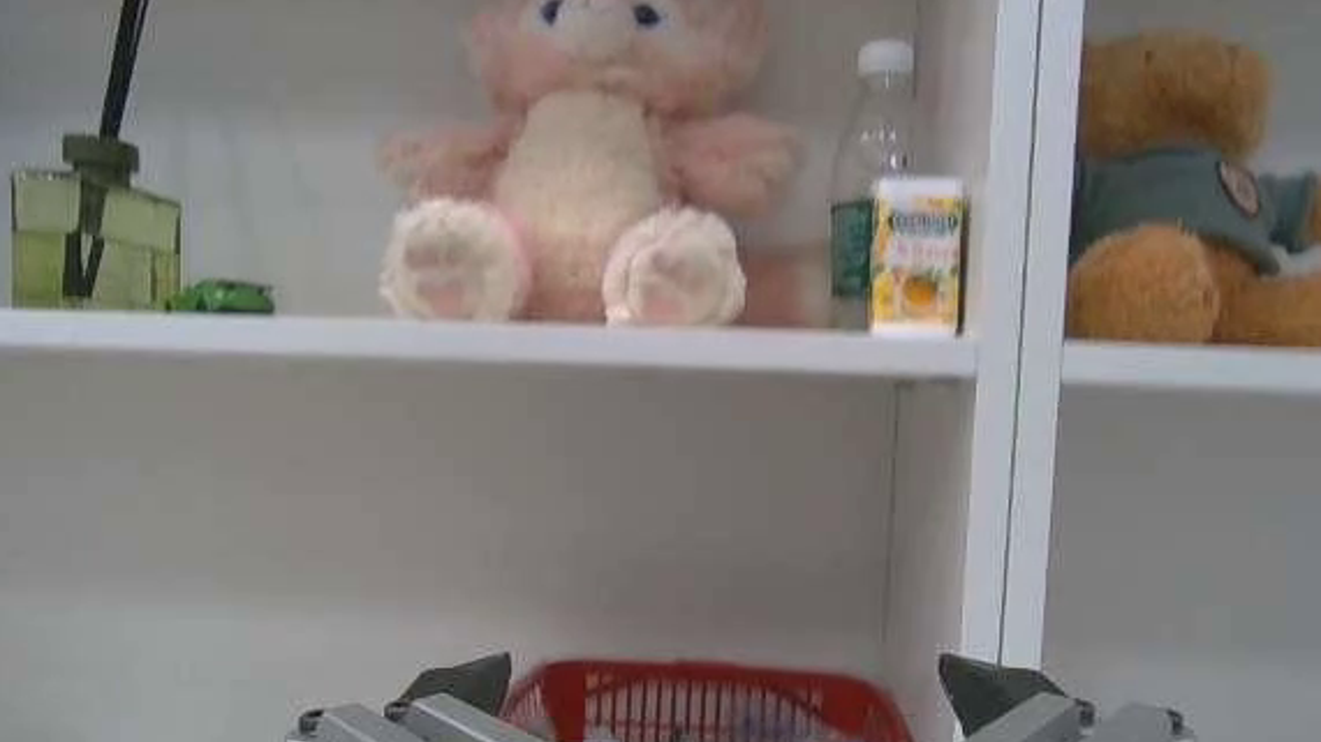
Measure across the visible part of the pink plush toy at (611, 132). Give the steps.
Actual size ≈ 20.8 cm
Edges: (449, 128), (791, 138)
Apparent size = √((791 - 449)² + (138 - 128)²) = 342 px
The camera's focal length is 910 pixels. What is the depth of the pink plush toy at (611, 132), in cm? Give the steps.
Distance from the camera = focal length × actual size / apparent size = 910 × 20.8 / 342 = 55.3 cm
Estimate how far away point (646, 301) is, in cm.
45.3
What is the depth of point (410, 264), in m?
0.454
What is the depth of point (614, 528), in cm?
68.4
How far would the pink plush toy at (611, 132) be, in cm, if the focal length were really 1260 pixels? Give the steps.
Distance from the camera = focal length × actual size / apparent size = 1260 × 20.8 / 342 = 76.6 cm
